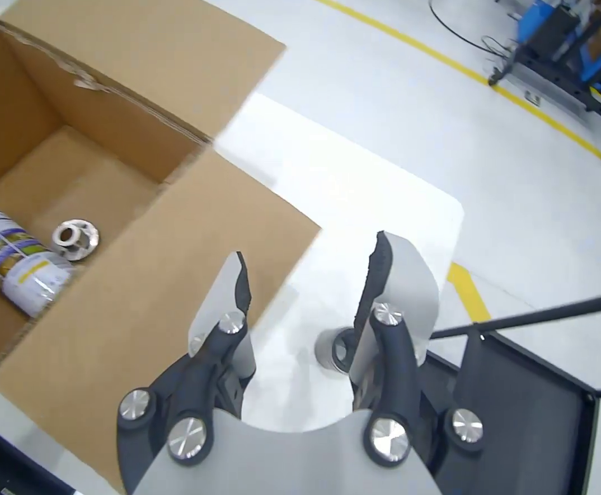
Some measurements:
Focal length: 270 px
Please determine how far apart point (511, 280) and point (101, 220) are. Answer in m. Around 1.568 m.
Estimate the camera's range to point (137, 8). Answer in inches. 10.1 in, roughly.
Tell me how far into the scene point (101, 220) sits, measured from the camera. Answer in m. About 0.346 m from the camera.
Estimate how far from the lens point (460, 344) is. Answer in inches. I'd say 41.8 in.
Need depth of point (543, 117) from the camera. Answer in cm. Roughly 176.1 cm from the viewpoint.
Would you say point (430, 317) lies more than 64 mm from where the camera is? yes
